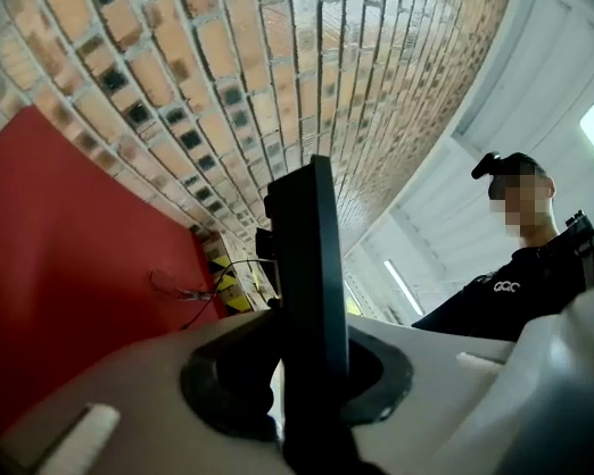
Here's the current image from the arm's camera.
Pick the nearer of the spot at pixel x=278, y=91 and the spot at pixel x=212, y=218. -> The spot at pixel x=278, y=91.
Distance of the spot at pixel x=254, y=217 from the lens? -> ~72.2 centimetres.
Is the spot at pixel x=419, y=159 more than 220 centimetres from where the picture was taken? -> No.
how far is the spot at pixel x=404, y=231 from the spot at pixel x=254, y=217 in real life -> ~264.0 centimetres.
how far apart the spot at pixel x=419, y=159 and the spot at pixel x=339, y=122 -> ~118.9 centimetres.
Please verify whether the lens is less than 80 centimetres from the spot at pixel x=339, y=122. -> Yes.
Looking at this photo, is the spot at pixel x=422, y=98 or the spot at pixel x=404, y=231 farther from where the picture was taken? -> The spot at pixel x=404, y=231.
